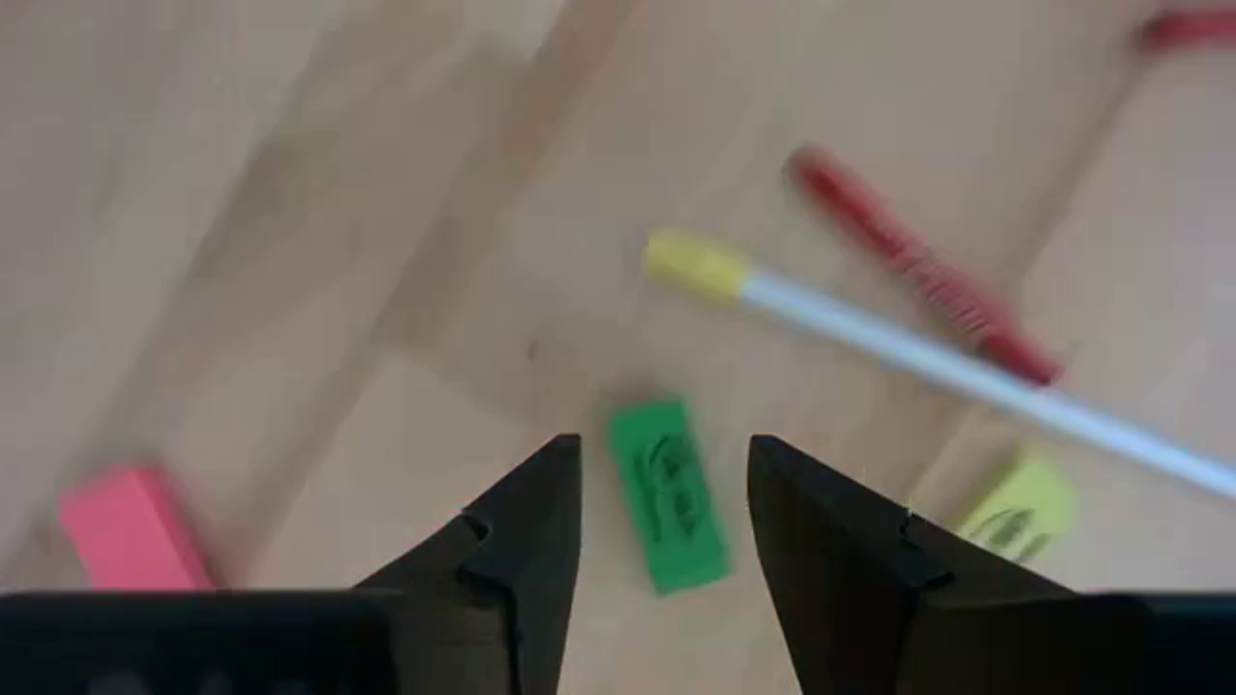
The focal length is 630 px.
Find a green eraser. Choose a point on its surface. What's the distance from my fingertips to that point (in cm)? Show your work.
Where the fingertips would meet: pixel (671, 459), depth ≈ 10.9 cm
Green eraser: pixel (653, 450), depth ≈ 15.4 cm
Ahead = object depth − fingertip depth = 15.4 − 10.9 = 4.5 cm
Right of the fingertips ≈ 0.0 cm
Down from the fingertips ≈ 0.6 cm
Straight-line distance = √(ahead² + right² + down²) = √(4.5² + 0.0² + 0.6²) = 4.5 cm
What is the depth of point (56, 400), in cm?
15.1
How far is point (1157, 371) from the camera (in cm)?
16.4
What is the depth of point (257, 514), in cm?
15.3
